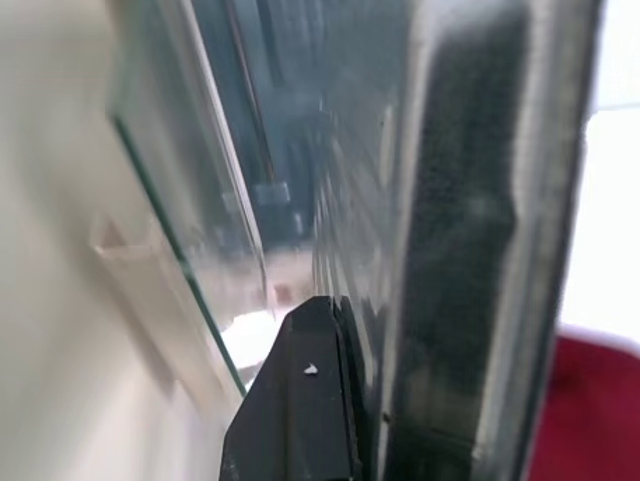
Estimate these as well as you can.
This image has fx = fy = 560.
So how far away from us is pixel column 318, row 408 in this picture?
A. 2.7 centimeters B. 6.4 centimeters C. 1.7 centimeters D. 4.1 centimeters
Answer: B
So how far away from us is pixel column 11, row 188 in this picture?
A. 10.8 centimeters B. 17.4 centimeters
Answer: B
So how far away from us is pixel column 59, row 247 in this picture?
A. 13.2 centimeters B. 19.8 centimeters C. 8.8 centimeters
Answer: B
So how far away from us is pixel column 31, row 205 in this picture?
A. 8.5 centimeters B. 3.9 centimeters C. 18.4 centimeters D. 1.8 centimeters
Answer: C
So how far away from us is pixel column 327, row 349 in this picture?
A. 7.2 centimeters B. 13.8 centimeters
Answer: A
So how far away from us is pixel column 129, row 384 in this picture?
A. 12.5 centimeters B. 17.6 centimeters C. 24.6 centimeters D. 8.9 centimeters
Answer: C
